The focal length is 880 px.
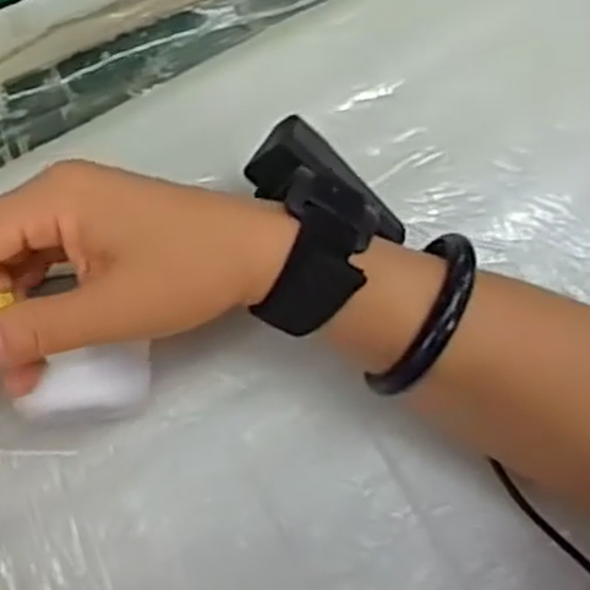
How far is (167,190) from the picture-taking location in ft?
1.004

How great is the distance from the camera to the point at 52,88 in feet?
1.405

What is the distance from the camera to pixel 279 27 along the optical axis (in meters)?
0.443

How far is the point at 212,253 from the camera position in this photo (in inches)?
12.14

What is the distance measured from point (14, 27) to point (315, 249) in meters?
0.226

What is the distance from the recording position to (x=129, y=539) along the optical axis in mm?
378

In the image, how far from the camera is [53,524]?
1.234 feet

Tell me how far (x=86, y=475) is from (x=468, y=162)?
23.4 cm

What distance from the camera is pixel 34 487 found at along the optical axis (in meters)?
0.379

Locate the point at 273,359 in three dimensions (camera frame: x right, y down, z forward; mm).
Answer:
(-11, 28, 399)

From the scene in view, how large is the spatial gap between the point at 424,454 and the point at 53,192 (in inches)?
8.08

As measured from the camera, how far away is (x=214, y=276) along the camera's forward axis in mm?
310

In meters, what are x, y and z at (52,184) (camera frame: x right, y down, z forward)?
(-0.084, -0.038, 0.293)

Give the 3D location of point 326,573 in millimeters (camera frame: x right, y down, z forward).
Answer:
(11, 115, 382)

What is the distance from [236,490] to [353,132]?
179mm

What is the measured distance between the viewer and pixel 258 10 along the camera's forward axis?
447mm

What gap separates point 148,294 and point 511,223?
0.646 ft
